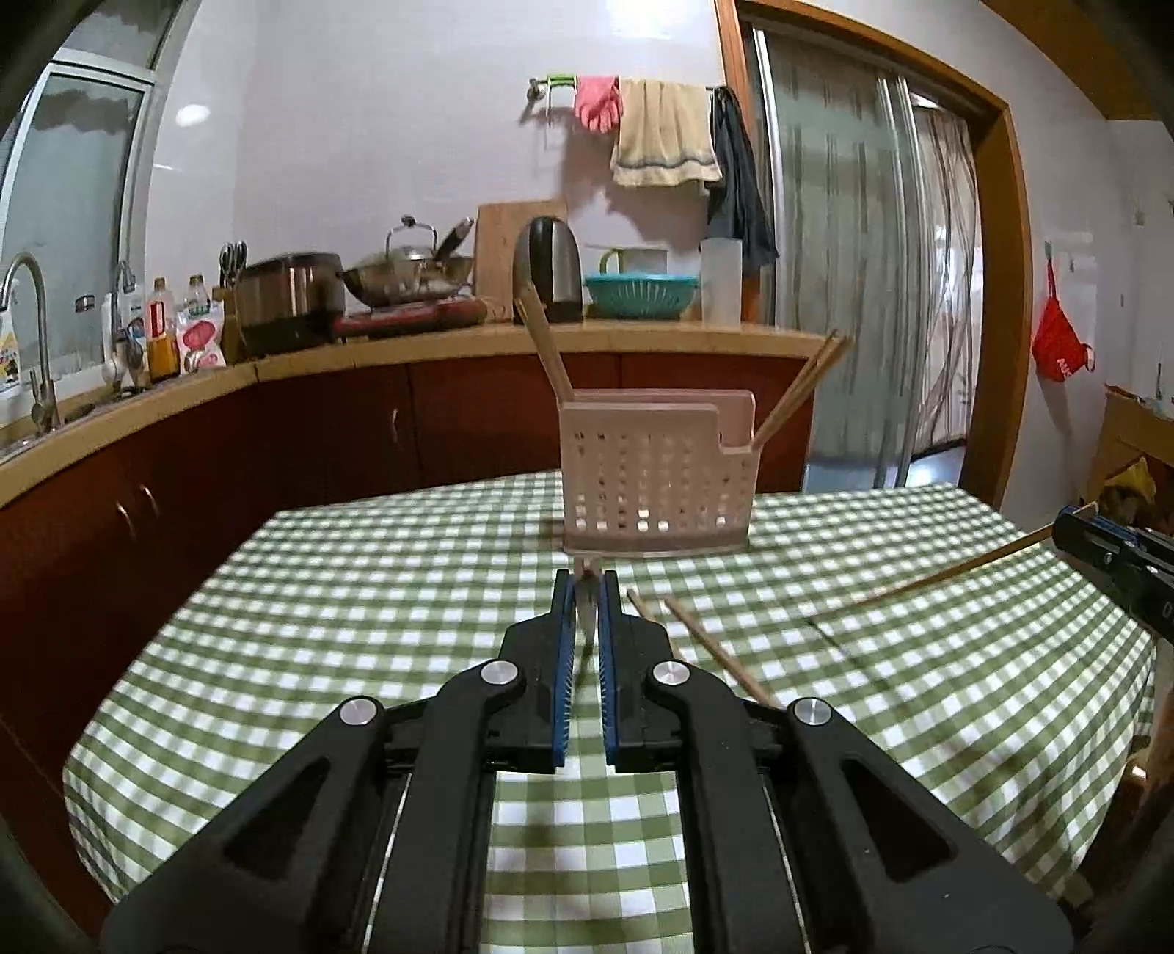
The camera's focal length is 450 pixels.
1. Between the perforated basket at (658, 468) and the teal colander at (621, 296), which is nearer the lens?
the perforated basket
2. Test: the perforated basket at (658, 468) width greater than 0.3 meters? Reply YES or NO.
NO
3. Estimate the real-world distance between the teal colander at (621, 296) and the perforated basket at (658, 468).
71.8 centimeters
